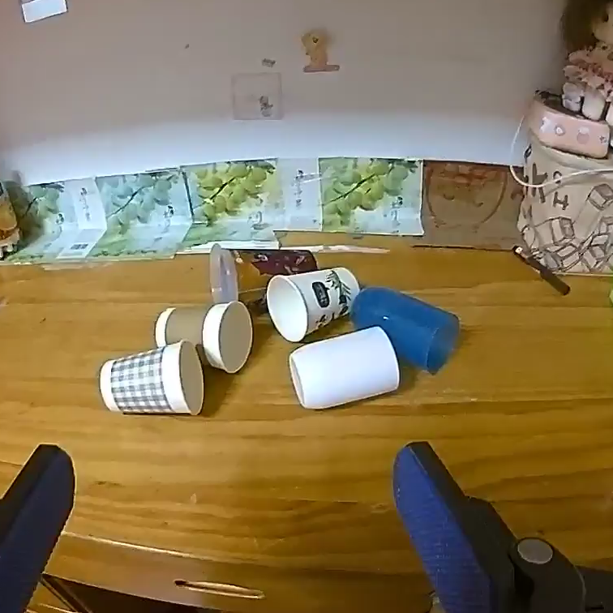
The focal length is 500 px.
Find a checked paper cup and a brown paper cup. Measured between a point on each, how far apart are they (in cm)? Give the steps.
Checked paper cup: at (152, 379), depth ≈ 43.5 cm
Brown paper cup: at (208, 332), depth ≈ 47.5 cm
Offset in the image plane ≈ 6.3 cm
Depth offset = 47.5 - 43.5 = 4.0 cm
Straight-line distance = √(offset in the image plane² + depth offset²) = √(6.3² + 4.0²) = 7.5 cm
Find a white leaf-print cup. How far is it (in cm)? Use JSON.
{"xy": [314, 302], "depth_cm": 50.0}
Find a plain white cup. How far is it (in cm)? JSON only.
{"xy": [346, 366], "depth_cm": 42.7}
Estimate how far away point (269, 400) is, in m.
0.471
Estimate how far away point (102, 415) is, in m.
0.481
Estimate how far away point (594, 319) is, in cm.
48.8
